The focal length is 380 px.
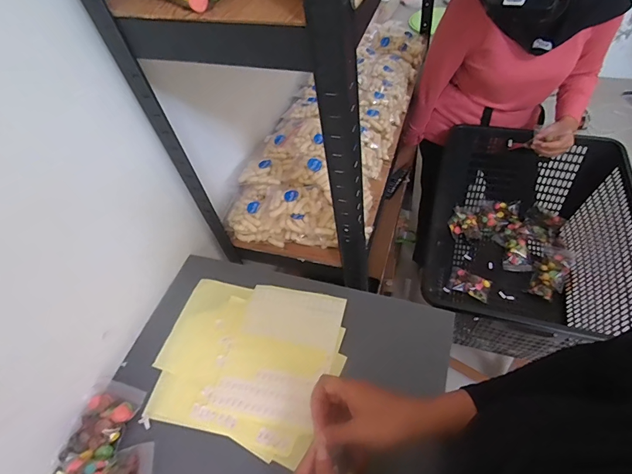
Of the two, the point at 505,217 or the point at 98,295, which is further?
the point at 505,217

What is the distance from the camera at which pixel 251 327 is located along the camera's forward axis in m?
0.624

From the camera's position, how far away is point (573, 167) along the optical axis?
3.057ft

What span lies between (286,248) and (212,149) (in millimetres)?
239

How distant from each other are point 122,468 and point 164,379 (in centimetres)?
11.7

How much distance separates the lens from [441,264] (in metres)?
1.073

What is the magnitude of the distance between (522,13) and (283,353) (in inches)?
24.88

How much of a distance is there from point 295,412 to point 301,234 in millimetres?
312

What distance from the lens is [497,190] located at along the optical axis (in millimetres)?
1057

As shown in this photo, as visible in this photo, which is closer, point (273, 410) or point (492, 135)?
point (273, 410)

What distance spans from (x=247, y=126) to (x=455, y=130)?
0.530 metres

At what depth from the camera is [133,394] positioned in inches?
22.82

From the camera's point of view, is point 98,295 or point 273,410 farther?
point 98,295

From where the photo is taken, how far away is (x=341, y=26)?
372 millimetres

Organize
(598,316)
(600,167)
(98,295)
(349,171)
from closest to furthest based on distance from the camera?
(349,171)
(98,295)
(598,316)
(600,167)

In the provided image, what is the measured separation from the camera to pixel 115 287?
618 millimetres

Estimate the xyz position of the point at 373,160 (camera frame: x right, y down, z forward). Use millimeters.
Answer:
(124, -163, 811)

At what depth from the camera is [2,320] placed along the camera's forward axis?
0.520 metres

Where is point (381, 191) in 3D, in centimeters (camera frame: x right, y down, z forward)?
(14.0, -9.6, 80.5)

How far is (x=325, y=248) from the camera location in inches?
28.61

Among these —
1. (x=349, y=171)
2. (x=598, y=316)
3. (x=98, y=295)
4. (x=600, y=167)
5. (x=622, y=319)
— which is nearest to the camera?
(x=349, y=171)

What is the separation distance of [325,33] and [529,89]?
0.674 meters

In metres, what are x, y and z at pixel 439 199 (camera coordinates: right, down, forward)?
(0.354, -0.107, 1.075)
